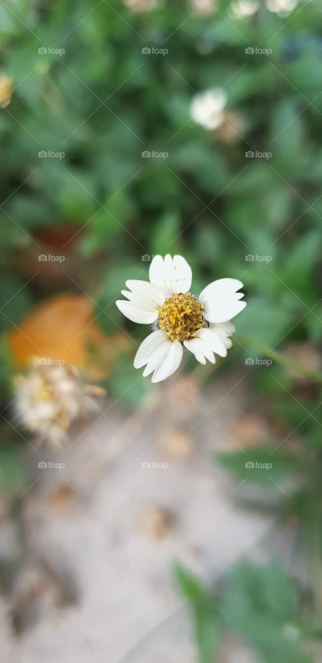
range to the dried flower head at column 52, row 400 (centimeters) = 12
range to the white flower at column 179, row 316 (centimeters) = 9
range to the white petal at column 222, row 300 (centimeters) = 9
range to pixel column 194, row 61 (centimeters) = 15
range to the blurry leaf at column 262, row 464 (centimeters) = 13
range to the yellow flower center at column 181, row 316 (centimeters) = 9
